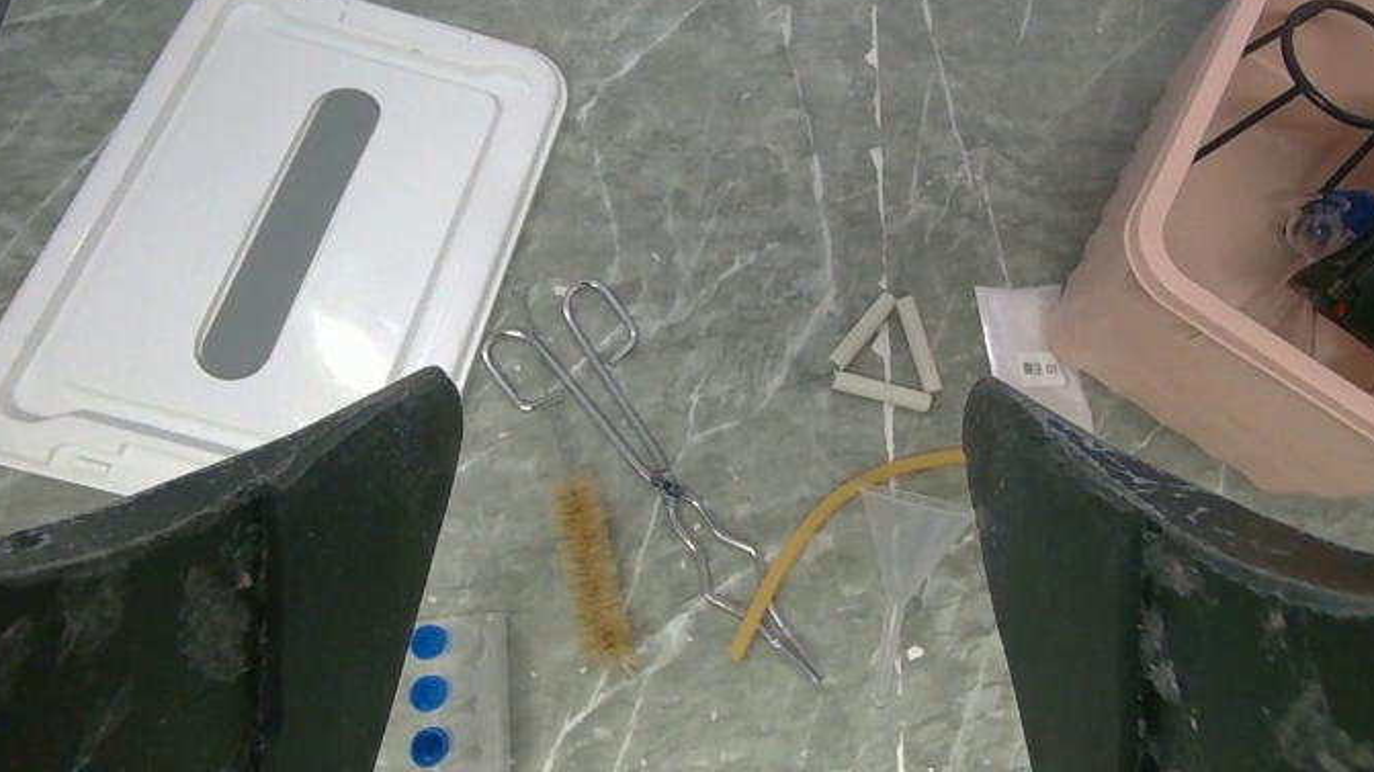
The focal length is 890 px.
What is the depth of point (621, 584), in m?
0.433
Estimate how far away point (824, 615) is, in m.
0.444
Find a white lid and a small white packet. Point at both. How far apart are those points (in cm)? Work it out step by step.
White lid: pixel (220, 310), depth ~ 43.5 cm
Small white packet: pixel (1016, 310), depth ~ 52.2 cm
Gap in the image plane ~ 42.1 cm
Depth gap = 52.2 - 43.5 = 8.7 cm
Straight-line distance = sqrt(gap in the image plane**2 + depth gap**2) = sqrt(42.1**2 + 8.7**2) = 43.0 cm
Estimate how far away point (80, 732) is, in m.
0.065
